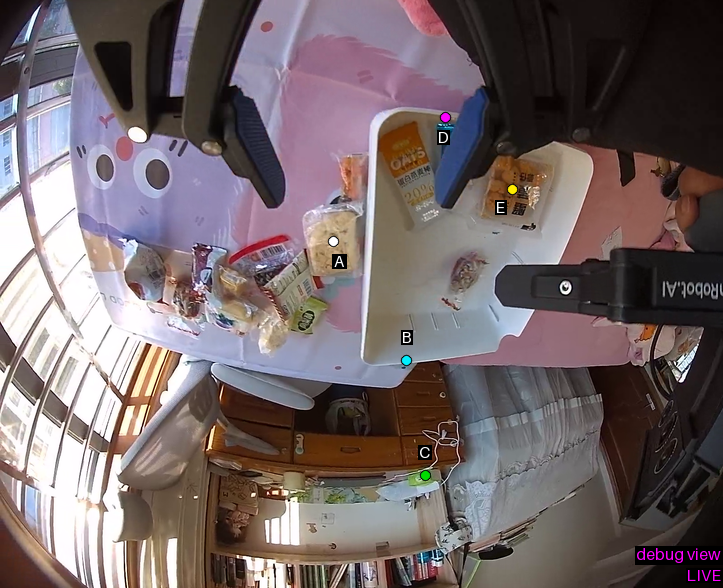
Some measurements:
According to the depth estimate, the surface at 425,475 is 1018 mm from the camera.
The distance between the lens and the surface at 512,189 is 266 mm.
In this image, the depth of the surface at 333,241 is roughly 314 mm.
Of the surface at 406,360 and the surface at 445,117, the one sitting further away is the surface at 406,360.
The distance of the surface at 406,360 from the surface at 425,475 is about 1059 mm.
